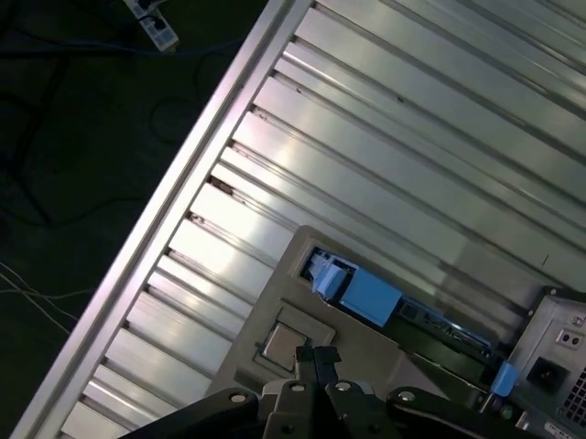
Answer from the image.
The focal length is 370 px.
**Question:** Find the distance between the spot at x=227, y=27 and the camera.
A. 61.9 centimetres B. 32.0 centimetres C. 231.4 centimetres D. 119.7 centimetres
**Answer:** D. 119.7 centimetres

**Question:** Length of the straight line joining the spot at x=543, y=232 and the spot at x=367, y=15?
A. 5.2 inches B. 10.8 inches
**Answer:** B. 10.8 inches

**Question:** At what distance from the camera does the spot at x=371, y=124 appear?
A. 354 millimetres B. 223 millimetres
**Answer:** A. 354 millimetres

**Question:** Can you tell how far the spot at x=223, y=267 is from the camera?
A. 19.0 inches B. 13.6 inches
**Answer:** B. 13.6 inches

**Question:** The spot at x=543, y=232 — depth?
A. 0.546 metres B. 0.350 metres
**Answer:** B. 0.350 metres

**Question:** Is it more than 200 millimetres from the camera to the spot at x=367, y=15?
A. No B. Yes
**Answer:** B. Yes

